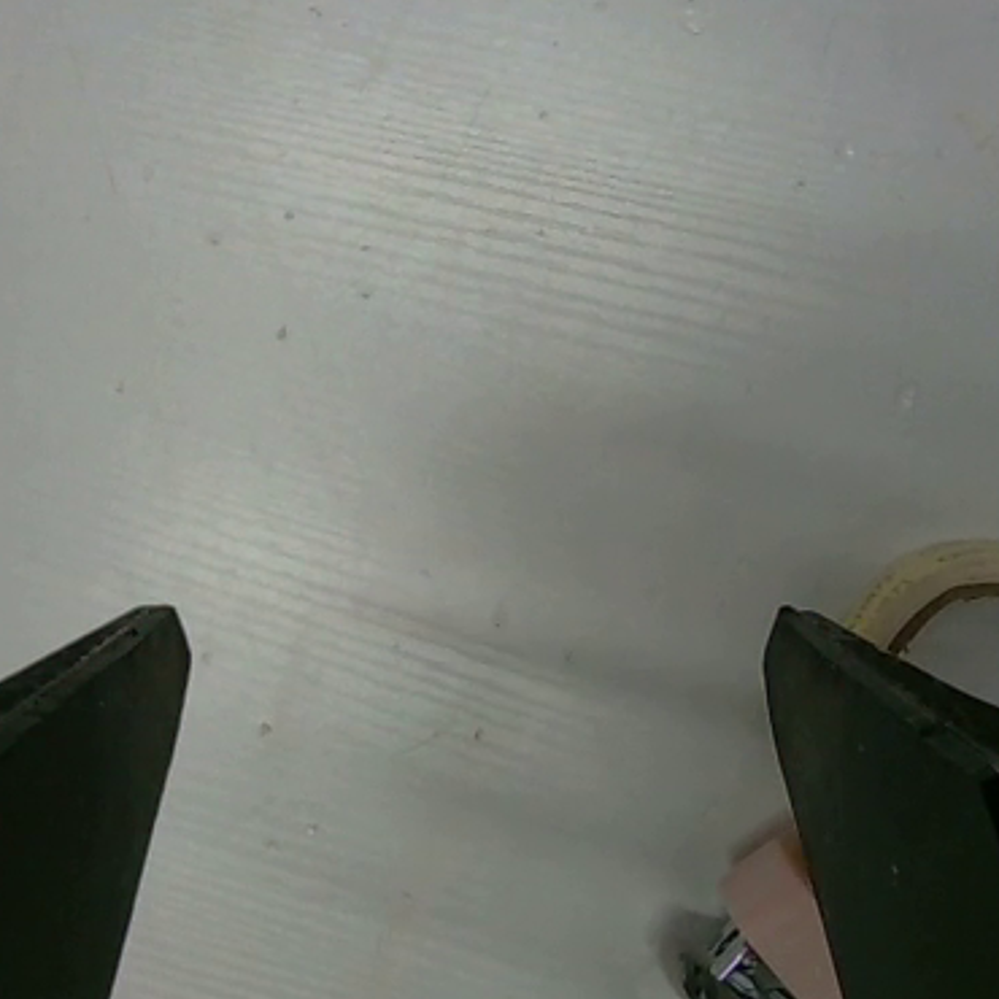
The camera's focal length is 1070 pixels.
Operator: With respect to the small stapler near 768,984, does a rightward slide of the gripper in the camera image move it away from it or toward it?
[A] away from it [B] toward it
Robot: [B] toward it
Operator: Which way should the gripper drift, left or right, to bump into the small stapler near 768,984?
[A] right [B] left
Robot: [A] right
